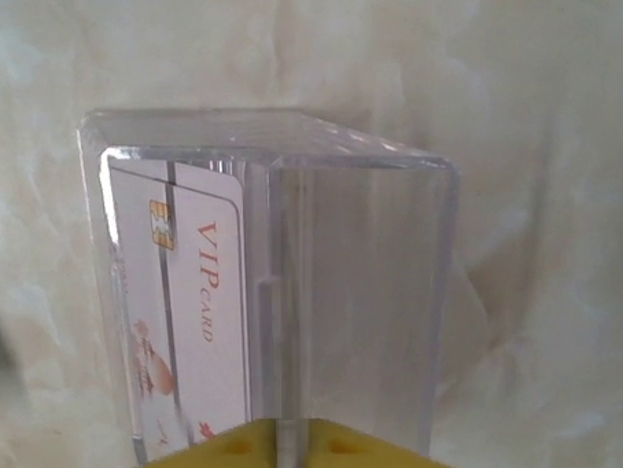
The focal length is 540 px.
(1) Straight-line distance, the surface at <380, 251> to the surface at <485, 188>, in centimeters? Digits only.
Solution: 3.6
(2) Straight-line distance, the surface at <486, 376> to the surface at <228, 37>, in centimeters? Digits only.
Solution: 13.8
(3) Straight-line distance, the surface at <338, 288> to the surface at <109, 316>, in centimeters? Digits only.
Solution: 7.2
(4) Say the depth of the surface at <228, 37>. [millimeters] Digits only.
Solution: 143
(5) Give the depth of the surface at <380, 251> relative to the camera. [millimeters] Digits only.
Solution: 168
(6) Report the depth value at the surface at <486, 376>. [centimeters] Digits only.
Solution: 18.7
